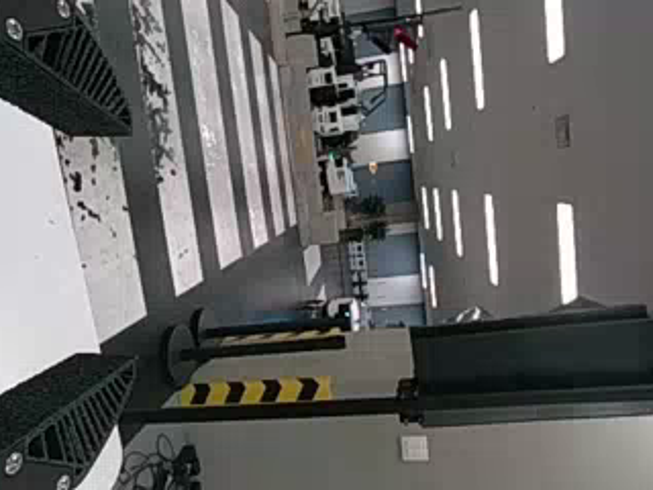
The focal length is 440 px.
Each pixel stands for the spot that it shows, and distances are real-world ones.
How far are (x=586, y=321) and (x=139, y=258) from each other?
1786 mm

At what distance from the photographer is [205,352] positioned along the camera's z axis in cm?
224.4

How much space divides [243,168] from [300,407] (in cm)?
286.1

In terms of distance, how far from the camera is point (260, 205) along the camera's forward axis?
4.396m

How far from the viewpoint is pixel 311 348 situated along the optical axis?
2162 mm

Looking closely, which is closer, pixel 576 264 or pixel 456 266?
pixel 576 264

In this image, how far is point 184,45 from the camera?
9.211 ft

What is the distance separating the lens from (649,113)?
2.624m

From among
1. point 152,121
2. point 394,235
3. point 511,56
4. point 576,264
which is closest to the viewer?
point 152,121

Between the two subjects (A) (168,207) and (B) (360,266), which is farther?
(B) (360,266)

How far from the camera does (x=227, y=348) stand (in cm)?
222.7

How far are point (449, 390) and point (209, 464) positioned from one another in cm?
149.7

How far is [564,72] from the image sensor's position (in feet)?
11.789

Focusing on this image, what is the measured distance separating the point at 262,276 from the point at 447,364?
115.73 inches

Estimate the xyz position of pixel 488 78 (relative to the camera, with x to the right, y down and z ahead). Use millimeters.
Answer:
(1986, -2057, 5598)

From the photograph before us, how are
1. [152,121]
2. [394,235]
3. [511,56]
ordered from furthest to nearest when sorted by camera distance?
1. [394,235]
2. [511,56]
3. [152,121]

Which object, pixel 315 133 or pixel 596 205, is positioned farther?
pixel 315 133

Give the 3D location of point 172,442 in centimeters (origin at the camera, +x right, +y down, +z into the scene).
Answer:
(-77.1, 98.3, 215.2)

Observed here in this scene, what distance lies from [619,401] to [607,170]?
7.723 ft

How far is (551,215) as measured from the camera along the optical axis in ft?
13.540

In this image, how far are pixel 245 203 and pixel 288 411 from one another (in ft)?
8.949

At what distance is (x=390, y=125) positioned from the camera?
14429 mm

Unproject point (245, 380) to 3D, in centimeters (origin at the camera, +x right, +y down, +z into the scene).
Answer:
(-42.7, 71.1, 229.6)
